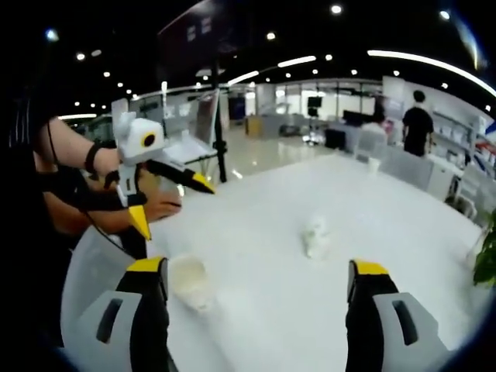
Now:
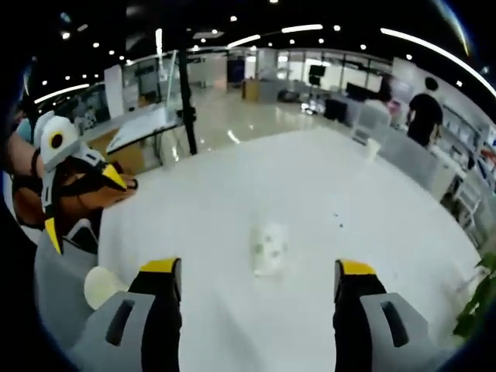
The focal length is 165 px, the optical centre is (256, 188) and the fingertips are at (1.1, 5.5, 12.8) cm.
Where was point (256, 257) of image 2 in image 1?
[309, 241]
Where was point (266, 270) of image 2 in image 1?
[319, 248]
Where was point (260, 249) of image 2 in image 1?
[312, 234]
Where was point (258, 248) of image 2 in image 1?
[311, 233]
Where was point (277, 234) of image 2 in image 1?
[322, 223]
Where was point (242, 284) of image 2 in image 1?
[297, 266]
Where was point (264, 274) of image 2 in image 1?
[315, 255]
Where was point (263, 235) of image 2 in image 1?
[311, 225]
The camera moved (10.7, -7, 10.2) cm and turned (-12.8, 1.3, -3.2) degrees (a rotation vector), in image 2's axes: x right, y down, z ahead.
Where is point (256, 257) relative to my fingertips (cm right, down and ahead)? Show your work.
In image 1: (309, 241)
Lens distortion: small
With the camera's turn undone = (309, 241) rotated by (12.8, -1.3, 3.2) degrees = (301, 205)
Disparity in y = 205 - 257 = -52 px
Pixels from centre = 205 - 188 = 17 px
Depth = (focal length * move down - pixels from centre * move ahead) / disparity = (165 * (-7) - 17 * 10.2) / (-52) = (-1155 - 173.4) / (-52) = -1328.4 / (-52) = 25.5 cm
Right of the camera ~ 0.1 cm
Down from the camera ~ 11.4 cm
From the fingertips = (right, down, depth) - fingertips = (0.1, 11.4, 25.5) - (1.1, 5.5, 12.8) = (-1.0, 5.9, 12.7) cm
Between the fingers? no
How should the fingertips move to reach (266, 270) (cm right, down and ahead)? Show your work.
In image 1: (319, 248)
Lens distortion: small
With the camera's turn undone = (319, 248) rotated by (12.8, -1.3, 3.2) degrees = (309, 212)
Disparity in y = 212 - 270 = -58 px
Pixels from centre = 212 - 188 = 24 px
Depth = (focal length * move down - pixels from centre * move ahead) / disparity = (165 * (-7) - 24 * 10.2) / (-58) = (-1155 - 244.8) / (-58) = -1399.8 / (-58) = 24.1 cm
Right of the camera ~ 1.6 cm
Down from the camera ~ 13.2 cm
From the fingertips = (right, down, depth) - fingertips = (1.6, 13.2, 24.1) - (1.1, 5.5, 12.8) = (0.5, 7.7, 11.3) cm
Between the fingers? no
